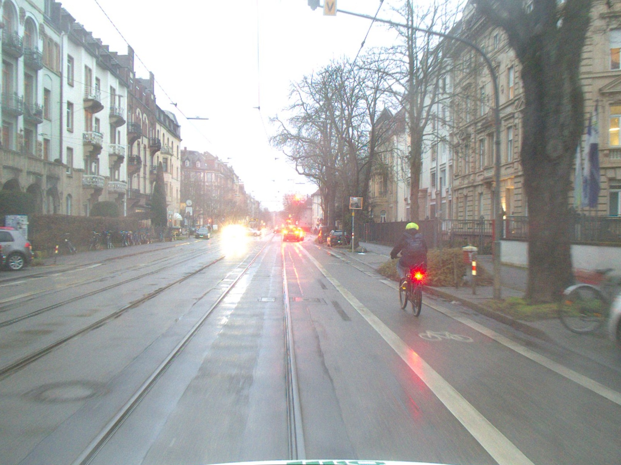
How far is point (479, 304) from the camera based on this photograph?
13.0m

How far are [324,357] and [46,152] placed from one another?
43436 millimetres

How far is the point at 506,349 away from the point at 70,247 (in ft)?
89.9

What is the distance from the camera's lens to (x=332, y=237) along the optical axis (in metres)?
53.5

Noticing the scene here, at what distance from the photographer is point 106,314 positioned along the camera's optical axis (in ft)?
36.1

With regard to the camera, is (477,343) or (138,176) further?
(138,176)

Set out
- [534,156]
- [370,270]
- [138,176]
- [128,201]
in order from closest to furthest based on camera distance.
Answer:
[534,156], [370,270], [128,201], [138,176]

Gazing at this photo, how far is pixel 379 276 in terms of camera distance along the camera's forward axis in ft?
72.5

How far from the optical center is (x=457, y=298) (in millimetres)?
14472

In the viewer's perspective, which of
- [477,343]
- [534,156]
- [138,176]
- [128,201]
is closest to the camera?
[477,343]

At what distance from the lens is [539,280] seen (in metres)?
11.7

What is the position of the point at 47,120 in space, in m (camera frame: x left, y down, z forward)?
(18.96, -7.72, 44.90)

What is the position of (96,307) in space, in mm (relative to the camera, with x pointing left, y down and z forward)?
(4070, 1362, 11900)

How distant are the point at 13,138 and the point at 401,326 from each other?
115ft

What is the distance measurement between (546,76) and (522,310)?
404 cm

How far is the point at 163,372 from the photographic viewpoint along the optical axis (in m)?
6.93

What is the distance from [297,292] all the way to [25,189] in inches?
1055

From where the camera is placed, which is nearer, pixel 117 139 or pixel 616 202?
pixel 616 202

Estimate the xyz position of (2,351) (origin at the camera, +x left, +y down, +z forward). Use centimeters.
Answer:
(378, 139, 765)

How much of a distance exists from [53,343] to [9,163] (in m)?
29.3

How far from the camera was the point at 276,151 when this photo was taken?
198 ft

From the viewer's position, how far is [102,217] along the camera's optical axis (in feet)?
126

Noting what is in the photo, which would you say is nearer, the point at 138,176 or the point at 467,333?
the point at 467,333
